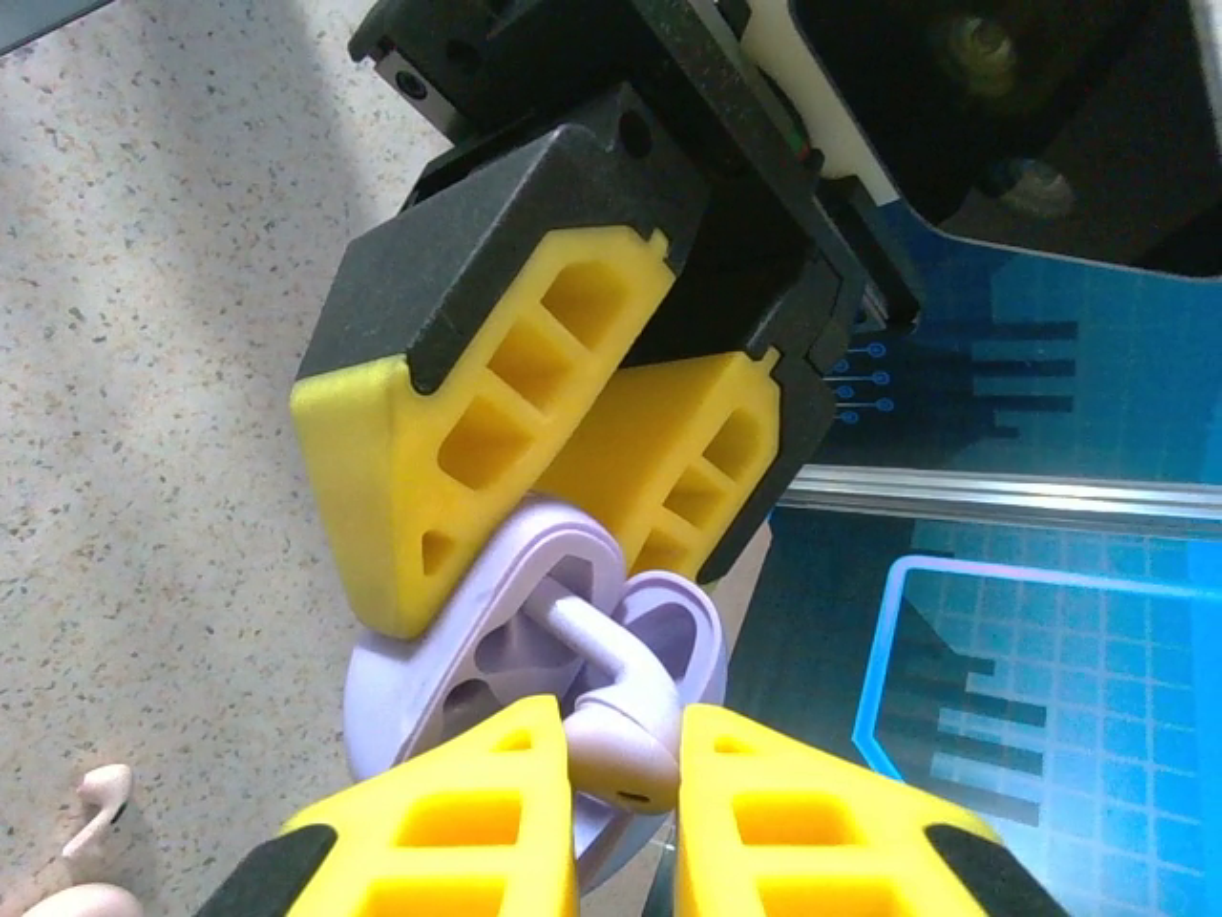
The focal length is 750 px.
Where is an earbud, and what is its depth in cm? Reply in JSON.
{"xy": [621, 726], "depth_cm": 8.4}
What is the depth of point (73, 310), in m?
0.253
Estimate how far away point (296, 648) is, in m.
0.338
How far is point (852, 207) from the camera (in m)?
0.127
